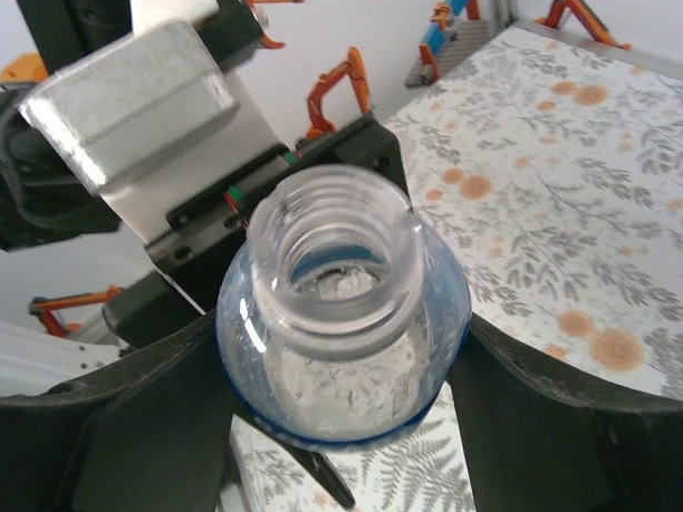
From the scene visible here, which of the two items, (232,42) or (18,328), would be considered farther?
(18,328)

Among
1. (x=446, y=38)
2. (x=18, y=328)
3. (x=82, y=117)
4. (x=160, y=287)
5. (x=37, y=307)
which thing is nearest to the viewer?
(x=82, y=117)

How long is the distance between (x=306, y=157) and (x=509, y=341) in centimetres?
9.3

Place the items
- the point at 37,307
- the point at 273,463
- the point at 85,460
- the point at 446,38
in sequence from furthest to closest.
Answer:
1. the point at 446,38
2. the point at 37,307
3. the point at 273,463
4. the point at 85,460

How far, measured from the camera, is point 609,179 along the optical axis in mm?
504

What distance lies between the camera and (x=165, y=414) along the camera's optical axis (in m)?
0.084

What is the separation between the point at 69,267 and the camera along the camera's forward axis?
69.8 centimetres

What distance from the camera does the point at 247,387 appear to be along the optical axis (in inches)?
4.17

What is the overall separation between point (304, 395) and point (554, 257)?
0.450 meters

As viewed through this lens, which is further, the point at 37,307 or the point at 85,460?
the point at 37,307

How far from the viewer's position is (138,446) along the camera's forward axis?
74 millimetres

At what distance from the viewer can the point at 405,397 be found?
0.346 feet

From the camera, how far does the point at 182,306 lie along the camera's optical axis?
0.473 feet

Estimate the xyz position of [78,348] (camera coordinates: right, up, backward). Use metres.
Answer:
(-0.246, -0.087, -0.413)

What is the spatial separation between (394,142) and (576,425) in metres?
0.115

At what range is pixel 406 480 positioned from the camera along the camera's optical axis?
41.9 centimetres

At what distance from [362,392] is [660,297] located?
1.421 ft

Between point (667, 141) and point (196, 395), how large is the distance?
59.7cm

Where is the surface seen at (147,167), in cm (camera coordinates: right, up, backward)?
(-4.9, 2.2, -11.2)

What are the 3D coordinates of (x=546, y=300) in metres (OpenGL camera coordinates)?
(0.216, -0.047, -0.458)

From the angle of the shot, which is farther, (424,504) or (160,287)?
(424,504)

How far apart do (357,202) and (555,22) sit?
78.5 cm

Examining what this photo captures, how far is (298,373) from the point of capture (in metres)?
0.103
